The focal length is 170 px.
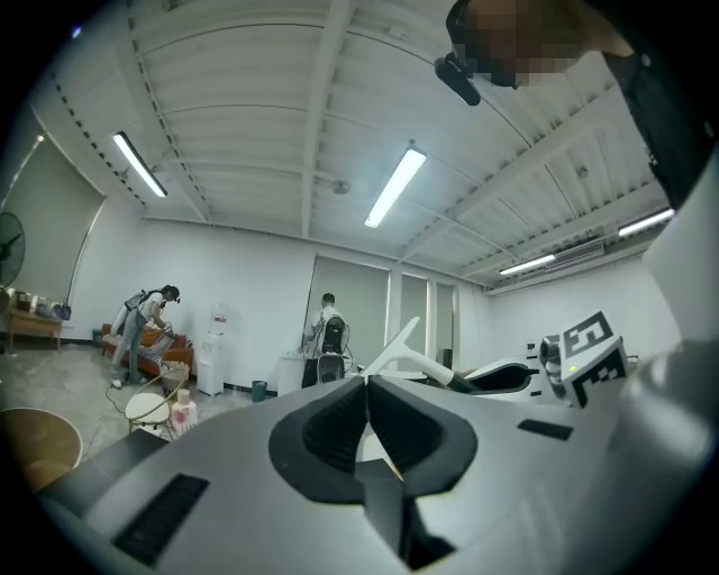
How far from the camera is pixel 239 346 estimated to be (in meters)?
2.257

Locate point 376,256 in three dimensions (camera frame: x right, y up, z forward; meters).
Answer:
(0.318, 0.653, 3.450)

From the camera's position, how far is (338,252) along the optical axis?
3201mm

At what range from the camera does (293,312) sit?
2.693m

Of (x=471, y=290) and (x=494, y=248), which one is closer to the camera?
(x=494, y=248)

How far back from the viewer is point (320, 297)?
2956 mm

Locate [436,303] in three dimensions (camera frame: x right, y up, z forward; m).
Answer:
(1.680, -0.352, 3.612)

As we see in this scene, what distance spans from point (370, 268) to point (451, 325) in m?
2.349

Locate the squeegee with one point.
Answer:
(396, 347)

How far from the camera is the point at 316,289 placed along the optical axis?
9.705 ft

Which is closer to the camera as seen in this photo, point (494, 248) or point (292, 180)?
point (292, 180)

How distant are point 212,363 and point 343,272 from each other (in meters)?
2.575

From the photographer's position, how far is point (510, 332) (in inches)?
138.07

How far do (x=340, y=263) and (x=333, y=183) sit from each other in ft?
6.007

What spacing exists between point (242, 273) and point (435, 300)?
151.94 inches

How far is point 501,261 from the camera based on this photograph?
2.731 m

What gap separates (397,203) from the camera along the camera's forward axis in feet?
6.956

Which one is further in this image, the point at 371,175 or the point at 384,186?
the point at 371,175
